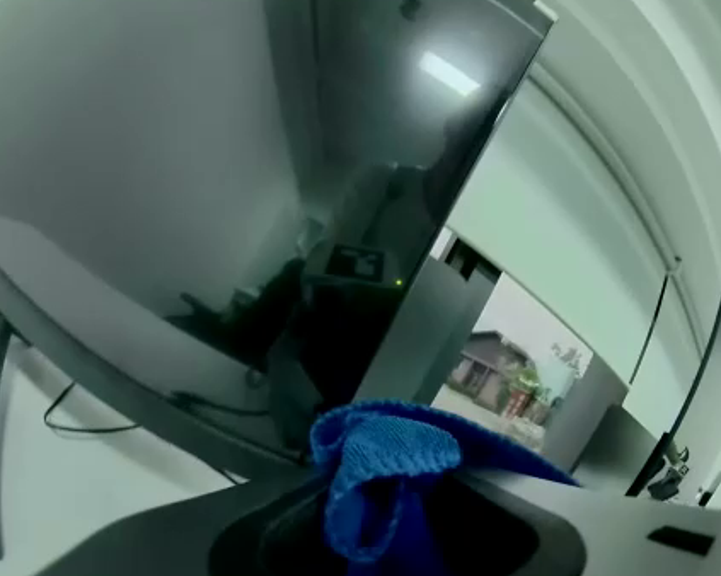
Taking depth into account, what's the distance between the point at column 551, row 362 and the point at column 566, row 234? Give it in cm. 37.6 cm.
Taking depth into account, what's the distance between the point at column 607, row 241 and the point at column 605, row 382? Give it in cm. 49.7 cm.
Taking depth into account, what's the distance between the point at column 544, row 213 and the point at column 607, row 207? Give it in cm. 31.5 cm.
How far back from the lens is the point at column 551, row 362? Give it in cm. 62.1 cm.
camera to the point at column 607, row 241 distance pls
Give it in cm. 59.7 cm.
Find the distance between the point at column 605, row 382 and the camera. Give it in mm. 628 mm.
